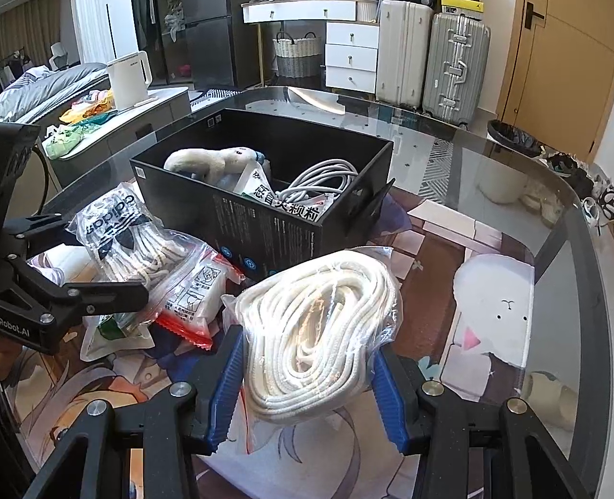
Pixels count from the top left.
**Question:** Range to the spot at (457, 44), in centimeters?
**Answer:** 140.2 cm

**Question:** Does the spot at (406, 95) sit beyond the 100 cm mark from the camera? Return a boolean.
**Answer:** true

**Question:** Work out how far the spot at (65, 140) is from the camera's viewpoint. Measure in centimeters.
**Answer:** 74.7 cm

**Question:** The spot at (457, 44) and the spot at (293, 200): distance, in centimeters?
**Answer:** 202.8 cm

